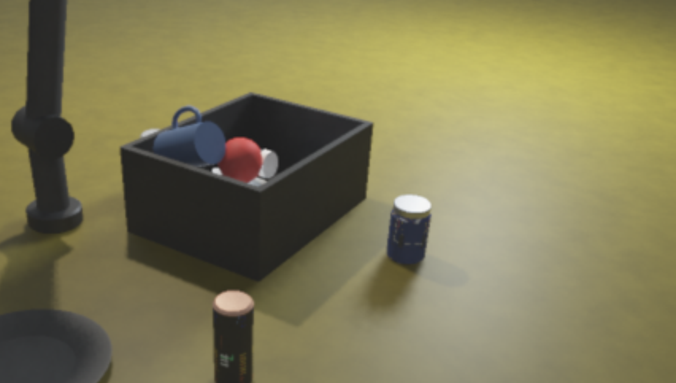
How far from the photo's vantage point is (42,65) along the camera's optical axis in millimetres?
1189

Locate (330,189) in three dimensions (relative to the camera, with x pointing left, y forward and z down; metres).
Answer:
(0.014, 1.346, -0.001)

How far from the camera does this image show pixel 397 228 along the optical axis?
1.250m

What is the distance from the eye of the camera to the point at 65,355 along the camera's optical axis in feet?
3.200

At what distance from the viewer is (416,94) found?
2191 mm

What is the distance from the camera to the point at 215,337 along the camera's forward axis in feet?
2.986

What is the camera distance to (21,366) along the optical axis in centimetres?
94.7

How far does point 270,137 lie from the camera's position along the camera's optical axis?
1564 mm

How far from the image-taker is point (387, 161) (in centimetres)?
170.6

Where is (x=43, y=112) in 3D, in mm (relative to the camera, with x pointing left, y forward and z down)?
(506, 1213, -134)
